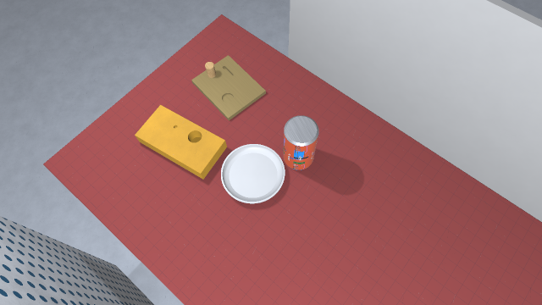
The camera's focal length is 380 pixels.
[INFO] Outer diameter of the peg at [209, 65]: 2 cm
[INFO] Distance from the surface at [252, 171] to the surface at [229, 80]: 24 cm
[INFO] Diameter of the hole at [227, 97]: 3 cm
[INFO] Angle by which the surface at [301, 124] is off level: 0°
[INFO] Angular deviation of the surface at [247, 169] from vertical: 90°
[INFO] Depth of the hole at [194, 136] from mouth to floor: 3 cm
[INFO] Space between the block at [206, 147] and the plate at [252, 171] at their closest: 2 cm
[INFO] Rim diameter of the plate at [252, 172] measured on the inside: 13 cm
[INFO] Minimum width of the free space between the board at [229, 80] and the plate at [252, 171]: 8 cm
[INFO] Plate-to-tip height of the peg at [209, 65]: 3 cm
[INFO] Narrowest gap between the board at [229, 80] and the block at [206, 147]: 6 cm
